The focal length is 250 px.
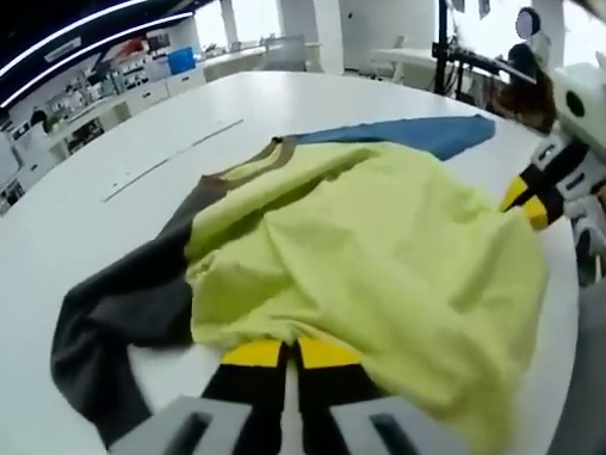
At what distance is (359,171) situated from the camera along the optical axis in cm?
27.5

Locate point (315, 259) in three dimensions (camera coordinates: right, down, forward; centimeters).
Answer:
(0.8, 2.1, 16.7)

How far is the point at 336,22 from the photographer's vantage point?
10.639 ft

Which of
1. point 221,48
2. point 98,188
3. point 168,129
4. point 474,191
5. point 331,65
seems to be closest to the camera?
point 474,191

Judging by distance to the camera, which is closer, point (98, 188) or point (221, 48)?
point (98, 188)

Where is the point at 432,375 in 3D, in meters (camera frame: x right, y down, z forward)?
(0.070, 0.077, 0.104)

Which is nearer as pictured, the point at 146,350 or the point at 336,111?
the point at 146,350

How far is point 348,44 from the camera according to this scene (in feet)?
12.582

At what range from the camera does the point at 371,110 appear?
44.1 cm

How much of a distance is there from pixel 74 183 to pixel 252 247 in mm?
528

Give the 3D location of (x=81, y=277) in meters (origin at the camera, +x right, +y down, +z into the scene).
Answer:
(-0.242, 0.053, 0.193)

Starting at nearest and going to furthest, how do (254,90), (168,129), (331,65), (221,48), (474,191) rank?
(474,191), (168,129), (254,90), (331,65), (221,48)

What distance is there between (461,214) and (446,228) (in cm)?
3.1

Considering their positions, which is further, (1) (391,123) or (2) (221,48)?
(2) (221,48)

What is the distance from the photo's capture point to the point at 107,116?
296.5 centimetres

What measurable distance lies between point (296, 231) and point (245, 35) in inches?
232.56

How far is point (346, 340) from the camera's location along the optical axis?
0.407ft

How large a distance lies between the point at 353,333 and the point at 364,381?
0.165ft

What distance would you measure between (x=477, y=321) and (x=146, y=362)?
0.231 metres

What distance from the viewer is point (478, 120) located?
0.402 m

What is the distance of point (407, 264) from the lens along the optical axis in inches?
6.63

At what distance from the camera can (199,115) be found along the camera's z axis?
535mm

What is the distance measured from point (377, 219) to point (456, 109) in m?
0.470
